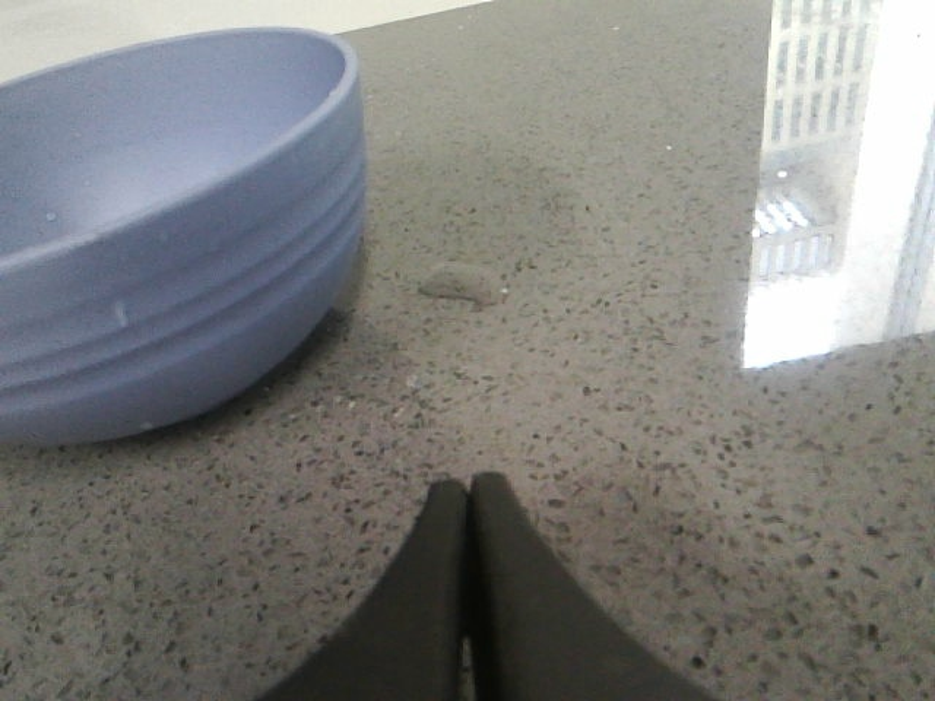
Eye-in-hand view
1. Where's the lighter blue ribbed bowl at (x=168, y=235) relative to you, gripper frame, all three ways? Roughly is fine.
Left by 2 inches, then up by 2 inches, then forward by 1 inch.
